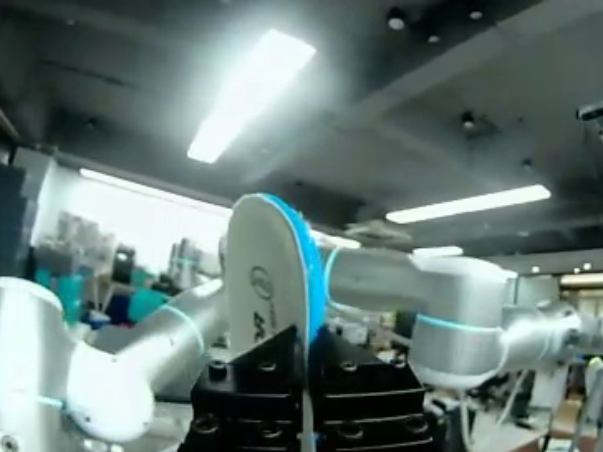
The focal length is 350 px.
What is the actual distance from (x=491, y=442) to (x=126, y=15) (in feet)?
15.883

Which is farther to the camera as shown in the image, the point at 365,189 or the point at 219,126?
the point at 365,189

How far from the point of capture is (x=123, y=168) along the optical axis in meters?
4.771

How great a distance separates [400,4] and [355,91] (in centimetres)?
89.1

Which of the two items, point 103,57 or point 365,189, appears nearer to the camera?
point 103,57

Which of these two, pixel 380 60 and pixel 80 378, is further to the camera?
pixel 380 60

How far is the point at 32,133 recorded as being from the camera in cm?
414.9

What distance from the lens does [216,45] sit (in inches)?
104.19

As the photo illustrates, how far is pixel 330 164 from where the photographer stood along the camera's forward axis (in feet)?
14.285

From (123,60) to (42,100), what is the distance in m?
2.107

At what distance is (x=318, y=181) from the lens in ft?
16.081

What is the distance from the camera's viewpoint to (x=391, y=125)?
3.078 metres

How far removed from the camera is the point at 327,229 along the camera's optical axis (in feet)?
17.479

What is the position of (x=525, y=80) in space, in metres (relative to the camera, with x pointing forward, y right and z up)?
(2.287, 1.863, 1.195)

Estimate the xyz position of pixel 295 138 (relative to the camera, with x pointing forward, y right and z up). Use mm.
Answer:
(3742, -65, 957)

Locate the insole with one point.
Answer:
(267, 272)

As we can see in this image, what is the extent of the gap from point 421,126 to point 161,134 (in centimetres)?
329.0

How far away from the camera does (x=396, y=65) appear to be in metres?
2.325
